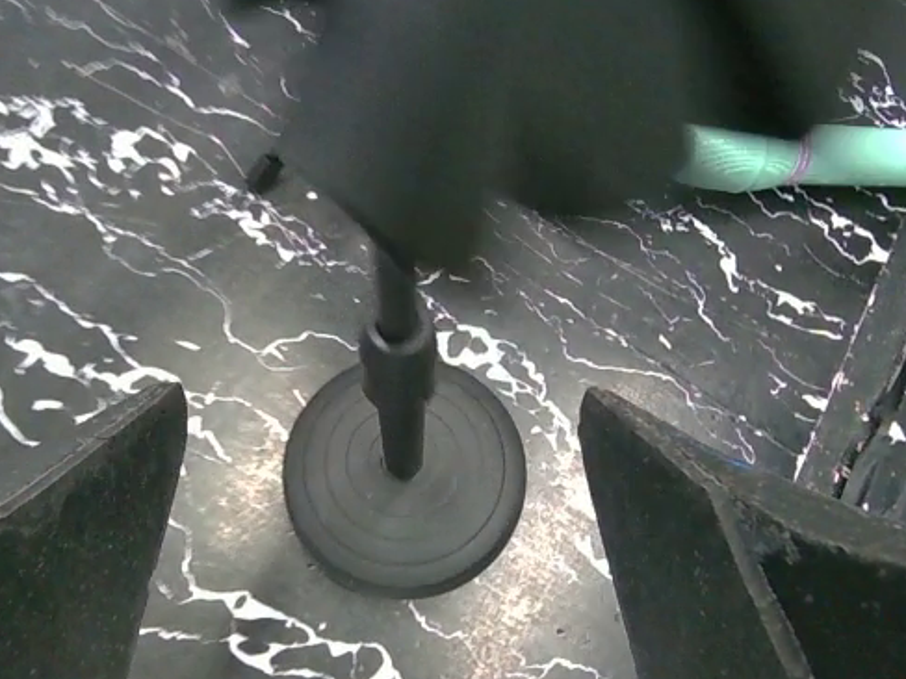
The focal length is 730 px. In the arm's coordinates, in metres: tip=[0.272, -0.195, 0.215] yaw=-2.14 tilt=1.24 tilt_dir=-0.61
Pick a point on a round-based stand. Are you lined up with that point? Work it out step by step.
Round-based stand: pixel (390, 537)
Spot straight below the gripper: (335, 505)
Error right in the picture ≈ 0.024 m
Error up in the picture ≈ -0.013 m
Picture right, in the arm's axes = (cos(yaw), sin(yaw)) = (cos(-2.14), sin(-2.14)) = (-0.539, -0.842)
Picture up, in the arm's axes = (-sin(yaw), cos(yaw)) = (0.842, -0.539)
Move = error right × picture right + error up × picture up = 0.024 × (-0.539, -0.842) + (-0.013) × (0.842, -0.539) = (-0.024, -0.013) m
Target = tip + move = (0.272, -0.195) + (-0.024, -0.013) = (0.248, -0.208) m
Distance to move = √((-0.024)² + (-0.013)²) = 0.027 m
Lined up (within 0.02 m)? 0.027 ≥ 0.02, so no
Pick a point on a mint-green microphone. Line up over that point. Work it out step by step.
Mint-green microphone: pixel (836, 156)
Spot straight below the gripper: (335, 505)
Error right in the picture ≈ 0.272 m
Error up in the picture ≈ 0.192 m
Picture right, in the arm's axes = (cos(yaw), sin(yaw)) = (cos(-2.14), sin(-2.14)) = (-0.539, -0.842)
Picture up, in the arm's axes = (-sin(yaw), cos(yaw)) = (0.842, -0.539)
Move = error right × picture right + error up × picture up = 0.272 × (-0.539, -0.842) + 0.192 × (0.842, -0.539) = (0.015, -0.333) m
Target = tip + move = (0.272, -0.195) + (0.015, -0.333) = (0.287, -0.528) m
Distance to move = √(0.015² + (-0.333)²) = 0.333 m
Lined up before moving (within 0.02 m)? 0.333 ≥ 0.02, so no
